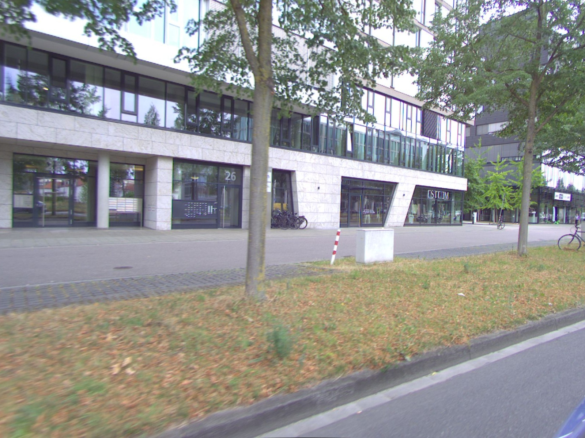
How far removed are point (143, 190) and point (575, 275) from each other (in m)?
18.1

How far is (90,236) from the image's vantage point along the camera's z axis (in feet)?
44.9

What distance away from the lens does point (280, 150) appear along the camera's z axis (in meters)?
21.1

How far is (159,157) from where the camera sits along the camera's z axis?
17408 mm

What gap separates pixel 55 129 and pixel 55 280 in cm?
1021

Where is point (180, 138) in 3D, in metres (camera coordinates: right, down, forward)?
(-5.38, -3.72, 17.63)

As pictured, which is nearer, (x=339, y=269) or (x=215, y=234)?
(x=339, y=269)

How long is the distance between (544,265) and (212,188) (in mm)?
19045

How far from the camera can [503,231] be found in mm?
26441

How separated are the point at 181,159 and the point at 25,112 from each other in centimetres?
624

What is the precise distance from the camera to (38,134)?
14.4 meters

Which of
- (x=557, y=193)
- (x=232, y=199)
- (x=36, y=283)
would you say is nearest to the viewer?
(x=36, y=283)

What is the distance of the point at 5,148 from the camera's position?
1554 centimetres

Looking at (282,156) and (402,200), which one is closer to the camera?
(282,156)

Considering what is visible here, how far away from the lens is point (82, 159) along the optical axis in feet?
57.7

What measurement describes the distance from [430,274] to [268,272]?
11.3 feet

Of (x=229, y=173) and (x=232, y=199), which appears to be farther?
(x=232, y=199)

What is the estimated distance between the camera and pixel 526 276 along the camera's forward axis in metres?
7.29

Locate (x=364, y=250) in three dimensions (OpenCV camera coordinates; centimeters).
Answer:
(184, 78, 914)

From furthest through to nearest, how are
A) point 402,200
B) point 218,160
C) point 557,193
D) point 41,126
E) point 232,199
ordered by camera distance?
point 557,193 → point 402,200 → point 232,199 → point 218,160 → point 41,126

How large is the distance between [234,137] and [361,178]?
10.2 metres

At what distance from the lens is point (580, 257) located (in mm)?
10771

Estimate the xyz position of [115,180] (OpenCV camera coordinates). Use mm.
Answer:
(-10385, -2204, 21785)
